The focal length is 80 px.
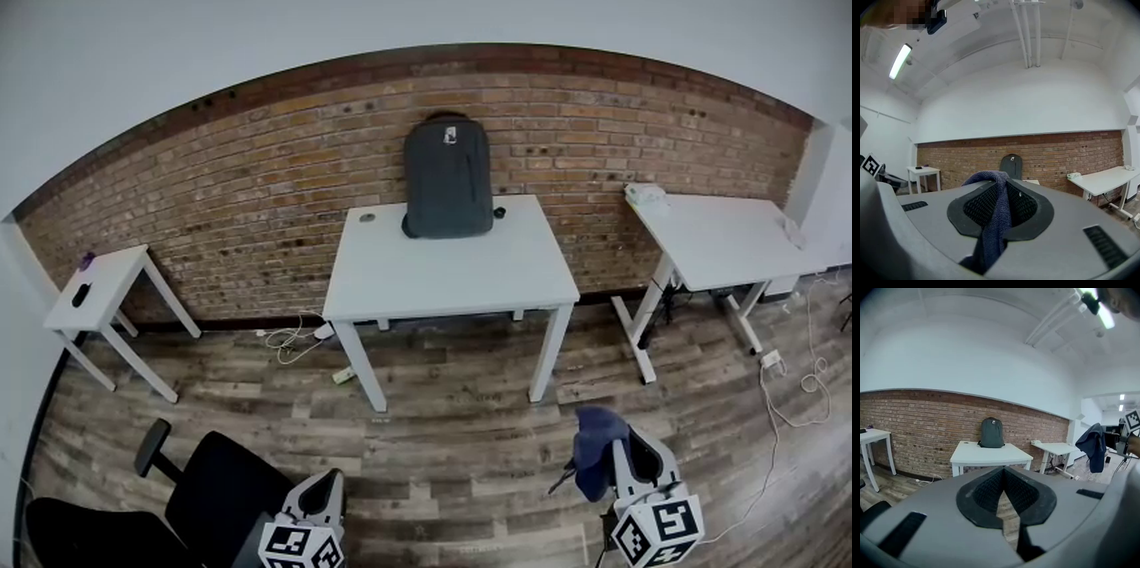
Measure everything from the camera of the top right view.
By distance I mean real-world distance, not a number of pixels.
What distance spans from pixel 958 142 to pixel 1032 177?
1.504 m

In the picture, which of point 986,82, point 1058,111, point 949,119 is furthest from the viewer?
point 949,119

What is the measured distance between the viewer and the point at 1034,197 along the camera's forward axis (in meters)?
0.060

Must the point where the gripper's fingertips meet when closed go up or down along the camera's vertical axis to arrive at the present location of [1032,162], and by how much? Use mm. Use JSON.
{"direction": "down", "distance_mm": 271}

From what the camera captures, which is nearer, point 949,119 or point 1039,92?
point 1039,92

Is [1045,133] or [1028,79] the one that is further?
[1028,79]

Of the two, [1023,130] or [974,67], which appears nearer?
[1023,130]

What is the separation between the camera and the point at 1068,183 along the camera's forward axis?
90.6cm

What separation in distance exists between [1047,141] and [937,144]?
241.3 cm

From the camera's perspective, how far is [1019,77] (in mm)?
1240

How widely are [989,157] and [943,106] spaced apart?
5.743ft

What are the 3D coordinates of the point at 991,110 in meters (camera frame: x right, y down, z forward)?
(-0.130, -0.487, 1.301)

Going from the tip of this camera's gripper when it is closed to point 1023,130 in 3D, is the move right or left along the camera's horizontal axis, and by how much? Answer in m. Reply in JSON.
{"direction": "right", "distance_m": 0.331}

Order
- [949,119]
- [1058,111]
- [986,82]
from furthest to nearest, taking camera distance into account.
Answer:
[949,119], [986,82], [1058,111]

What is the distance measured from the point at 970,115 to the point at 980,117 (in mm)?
229

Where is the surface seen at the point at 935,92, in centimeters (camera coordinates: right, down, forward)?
(-212.5, -155.0, 211.4)

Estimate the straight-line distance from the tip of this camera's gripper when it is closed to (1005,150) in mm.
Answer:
1191

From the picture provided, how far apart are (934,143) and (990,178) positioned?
253.1cm

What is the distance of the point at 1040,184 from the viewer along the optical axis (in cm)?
103.9

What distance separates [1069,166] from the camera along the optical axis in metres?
0.949

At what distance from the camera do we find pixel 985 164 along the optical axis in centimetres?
135.6

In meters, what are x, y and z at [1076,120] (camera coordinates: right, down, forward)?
(1.061, -0.269, 0.886)

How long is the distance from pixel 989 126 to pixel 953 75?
6.094 feet

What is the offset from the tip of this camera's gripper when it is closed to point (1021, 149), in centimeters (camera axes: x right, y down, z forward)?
(32.9, 10.1, 110.7)

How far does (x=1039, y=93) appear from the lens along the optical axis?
1.096 m

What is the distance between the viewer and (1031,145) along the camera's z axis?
3.875ft

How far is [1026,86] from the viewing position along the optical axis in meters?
1.178
